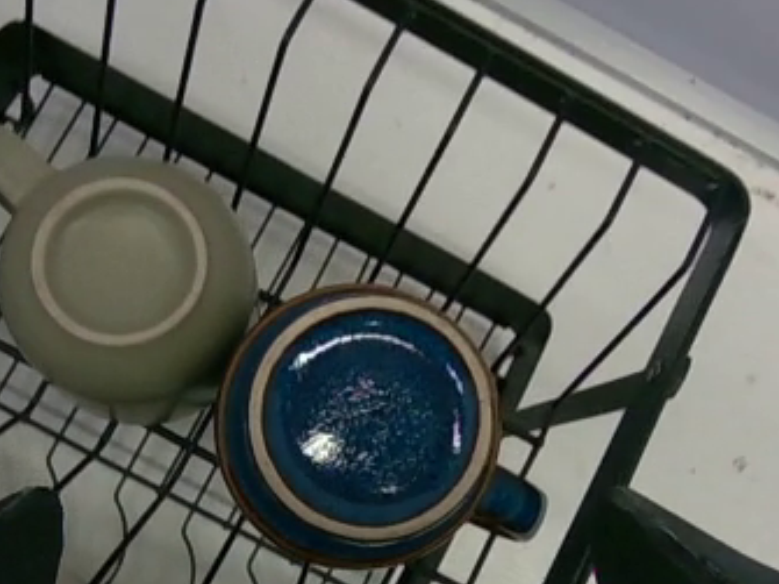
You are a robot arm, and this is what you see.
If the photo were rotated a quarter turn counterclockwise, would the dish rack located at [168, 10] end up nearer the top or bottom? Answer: bottom
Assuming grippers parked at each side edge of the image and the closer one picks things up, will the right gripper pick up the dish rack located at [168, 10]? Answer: no
